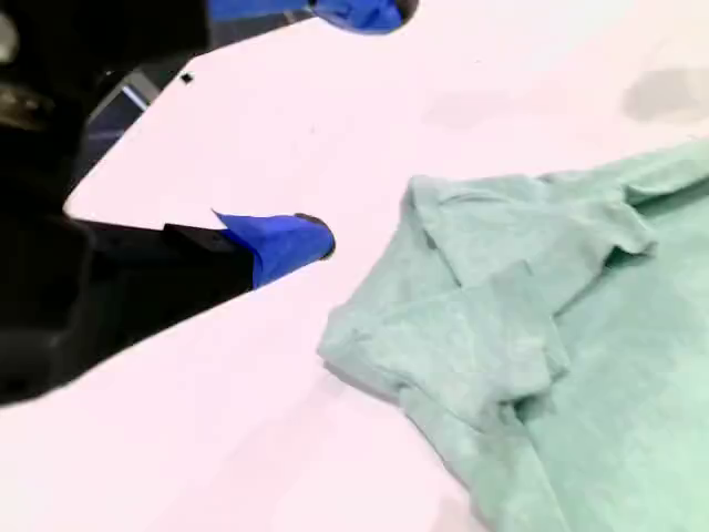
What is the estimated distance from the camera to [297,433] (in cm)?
25.2

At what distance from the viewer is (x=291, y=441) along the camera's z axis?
0.829 feet

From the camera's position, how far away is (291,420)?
259 millimetres

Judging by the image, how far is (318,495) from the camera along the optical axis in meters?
0.225

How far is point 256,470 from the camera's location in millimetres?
260

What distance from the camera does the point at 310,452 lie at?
24.1 centimetres
